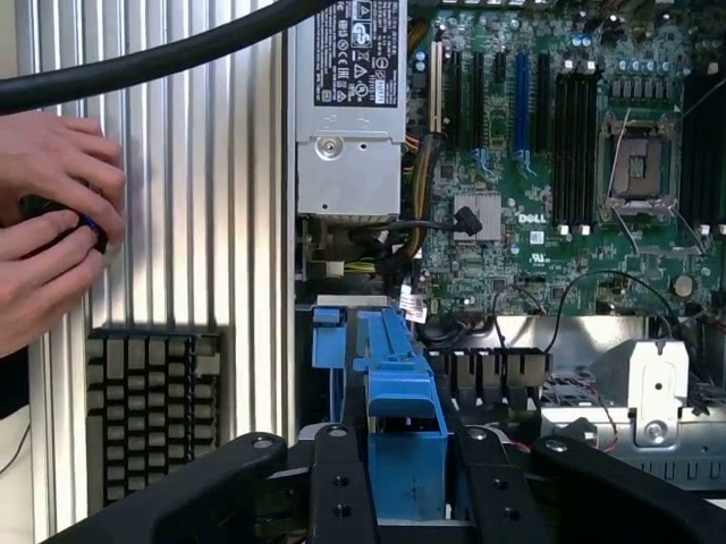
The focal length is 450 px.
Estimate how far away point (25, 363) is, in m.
0.450
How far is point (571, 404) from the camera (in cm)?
36.4
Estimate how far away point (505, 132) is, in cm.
42.0
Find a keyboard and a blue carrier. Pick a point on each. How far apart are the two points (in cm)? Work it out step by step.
Keyboard: at (154, 408), depth ≈ 41.2 cm
Blue carrier: at (403, 391), depth ≈ 12.0 cm
Offset in the image plane ≈ 22.4 cm
Depth offset = 41.2 - 12.0 = 29.2 cm
Distance = √(offset in the image plane² + depth offset²) = √(22.4² + 29.2²) = 36.8 cm
